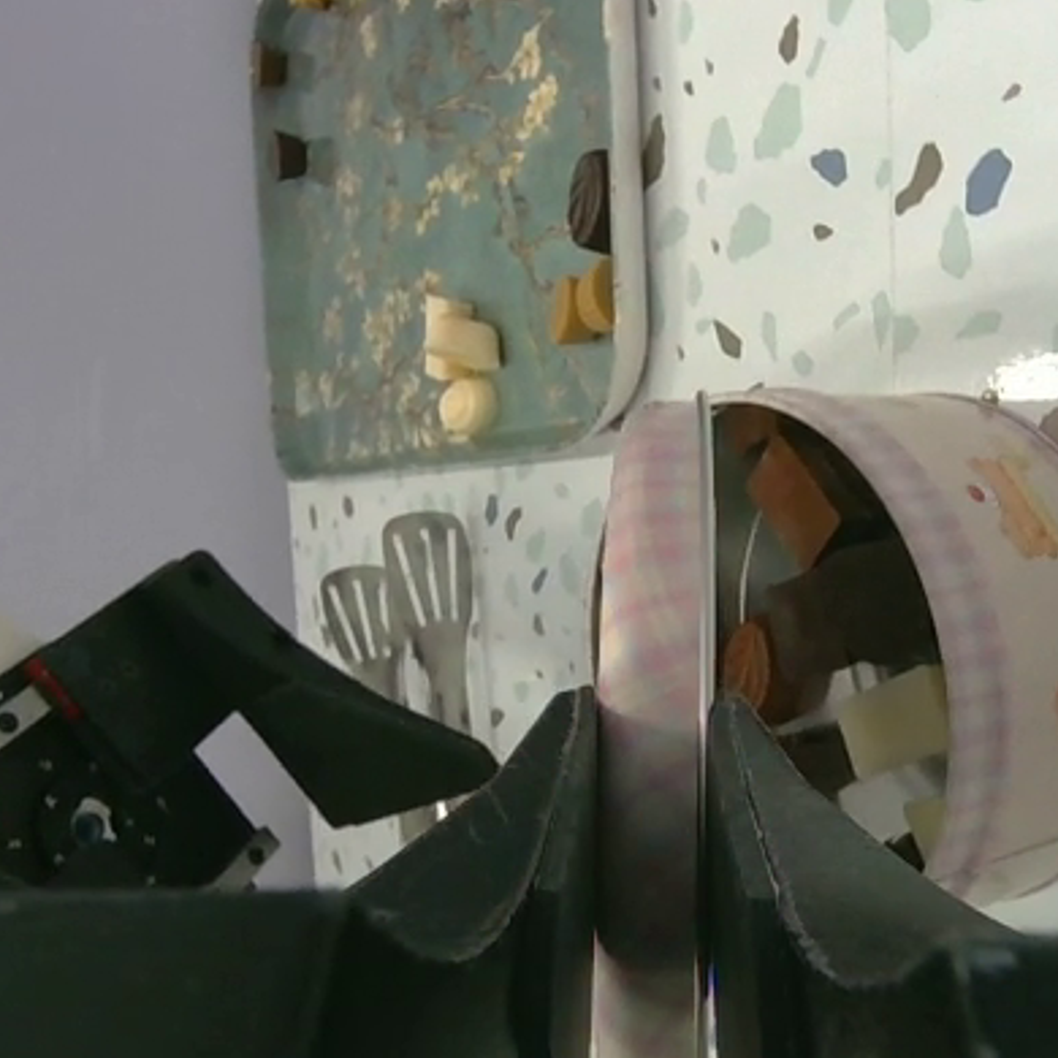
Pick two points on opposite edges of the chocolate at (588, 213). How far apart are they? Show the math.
Real span ≈ 3.3 cm
Opposite edges: (588, 153), (588, 250)
Span in the image = 250 - 153 = 97 px
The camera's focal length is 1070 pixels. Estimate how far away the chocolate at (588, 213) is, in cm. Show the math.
Distance from the camera = focal length · real span / span in the image = 1070 · 3.3 / 97 = 36.4 cm
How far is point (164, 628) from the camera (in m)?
0.326
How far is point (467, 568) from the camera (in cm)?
52.4
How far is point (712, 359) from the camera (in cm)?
35.3
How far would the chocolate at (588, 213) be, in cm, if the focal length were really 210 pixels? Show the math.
Distance from the camera = focal length · real span / span in the image = 210 · 3.3 / 97 = 7.1 cm
